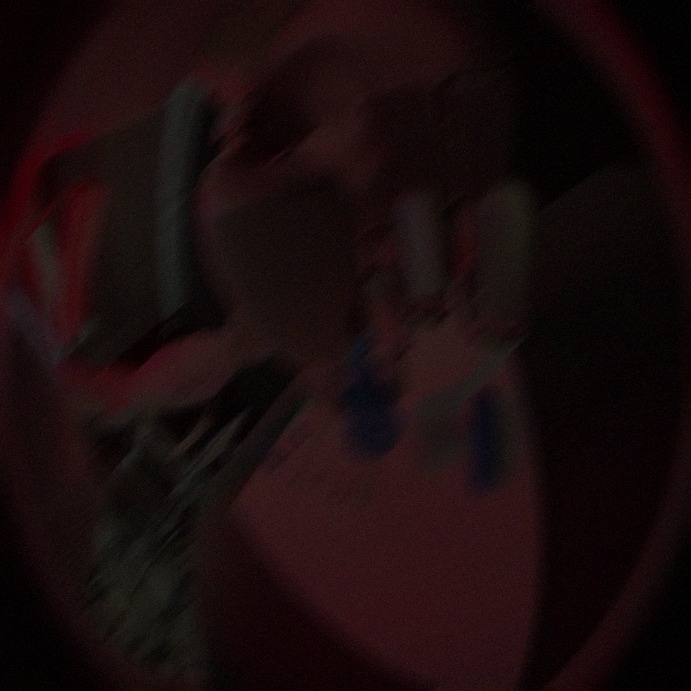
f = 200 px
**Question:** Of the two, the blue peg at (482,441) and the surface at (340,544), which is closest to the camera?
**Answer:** Closer: the blue peg at (482,441)

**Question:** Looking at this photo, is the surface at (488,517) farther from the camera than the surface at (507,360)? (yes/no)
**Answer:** No

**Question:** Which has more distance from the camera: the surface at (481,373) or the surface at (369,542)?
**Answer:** The surface at (481,373) is the more distant one.

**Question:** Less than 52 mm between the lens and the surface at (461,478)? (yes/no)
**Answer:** No

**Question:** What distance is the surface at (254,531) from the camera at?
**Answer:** Maybe 175 mm.

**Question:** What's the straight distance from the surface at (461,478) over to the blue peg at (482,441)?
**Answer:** Around 24 mm.

